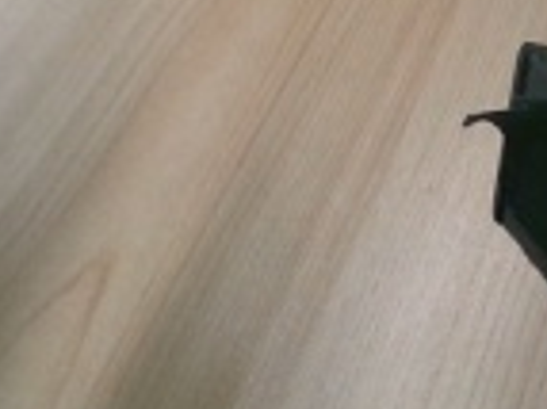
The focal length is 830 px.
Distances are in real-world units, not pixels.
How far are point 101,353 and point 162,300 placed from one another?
0.015m

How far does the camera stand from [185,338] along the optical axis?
155mm

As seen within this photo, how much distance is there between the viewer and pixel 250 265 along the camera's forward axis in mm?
164

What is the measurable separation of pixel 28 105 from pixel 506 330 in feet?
0.345

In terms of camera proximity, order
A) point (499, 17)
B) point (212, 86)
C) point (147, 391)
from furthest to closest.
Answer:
point (499, 17), point (212, 86), point (147, 391)

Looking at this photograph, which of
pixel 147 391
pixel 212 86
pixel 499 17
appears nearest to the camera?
pixel 147 391

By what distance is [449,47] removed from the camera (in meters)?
0.195

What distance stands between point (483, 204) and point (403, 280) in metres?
0.027

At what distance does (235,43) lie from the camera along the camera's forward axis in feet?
0.596

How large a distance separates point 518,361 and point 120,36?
10.4cm

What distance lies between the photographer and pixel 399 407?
0.525 feet

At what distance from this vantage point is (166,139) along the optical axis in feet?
0.555

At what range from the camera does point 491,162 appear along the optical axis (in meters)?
0.185

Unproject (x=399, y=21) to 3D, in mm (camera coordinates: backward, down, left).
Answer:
(-195, -43, -29)

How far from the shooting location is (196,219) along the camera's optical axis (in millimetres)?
164

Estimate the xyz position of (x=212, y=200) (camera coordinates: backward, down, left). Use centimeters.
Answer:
(-16.7, -0.1, 1.3)

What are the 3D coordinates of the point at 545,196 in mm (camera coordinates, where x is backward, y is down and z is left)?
(-98, -1, -30)

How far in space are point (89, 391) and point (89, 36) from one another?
0.074 metres

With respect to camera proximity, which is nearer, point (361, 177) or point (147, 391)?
point (147, 391)

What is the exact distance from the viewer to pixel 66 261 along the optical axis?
155 millimetres

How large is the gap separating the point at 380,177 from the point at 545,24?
0.063m

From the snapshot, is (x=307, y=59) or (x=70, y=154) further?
(x=307, y=59)
